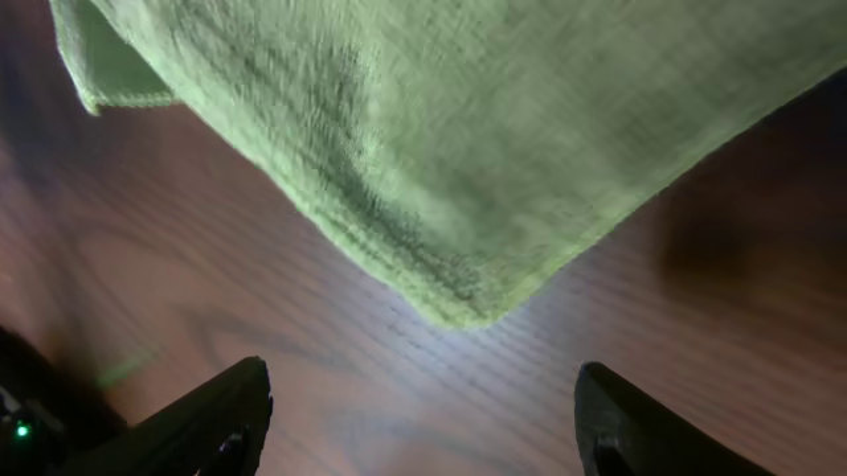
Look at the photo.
Question: does the gripper's pointing line pass within 2.7 centimetres of the cloth near (437, 132)
Yes or no?
Answer: no

Question: how far away is the cloth near (437, 132) from the camera in this shot
Answer: ~11.2 centimetres

